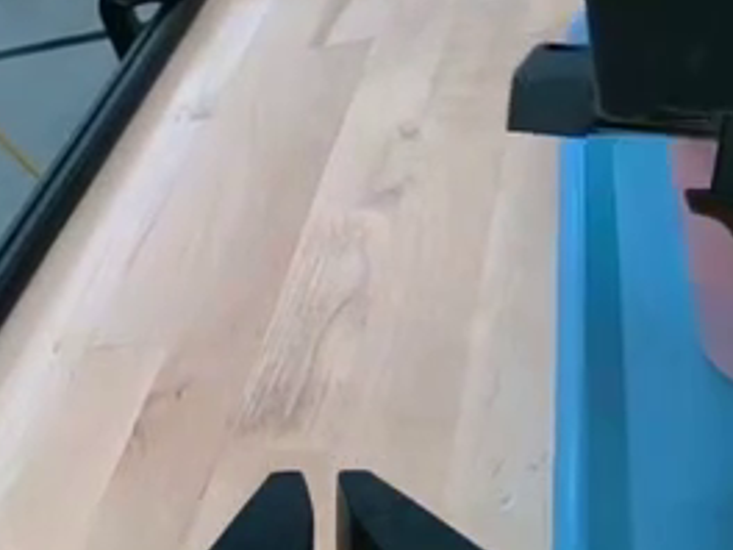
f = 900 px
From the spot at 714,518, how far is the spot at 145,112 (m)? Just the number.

0.435

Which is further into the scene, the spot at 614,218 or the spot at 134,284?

spot at 134,284

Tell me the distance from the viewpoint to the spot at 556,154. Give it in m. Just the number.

0.444

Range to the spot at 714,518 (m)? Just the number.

0.284

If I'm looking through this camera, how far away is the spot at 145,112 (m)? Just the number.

0.590

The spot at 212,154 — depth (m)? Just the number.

0.529

